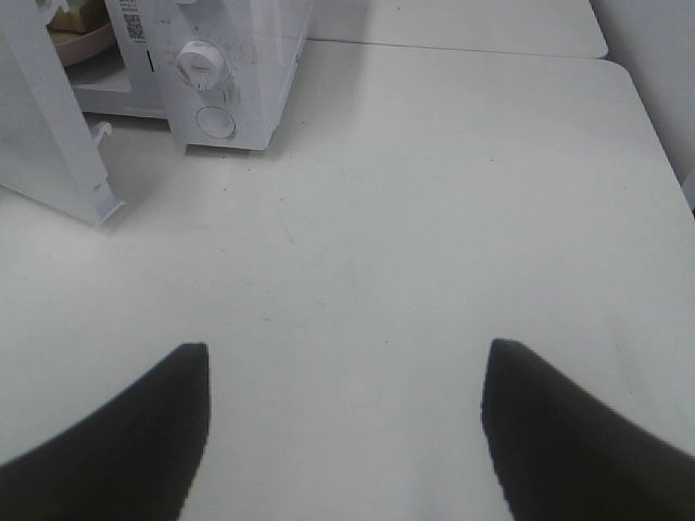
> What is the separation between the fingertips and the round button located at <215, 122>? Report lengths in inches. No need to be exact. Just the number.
17
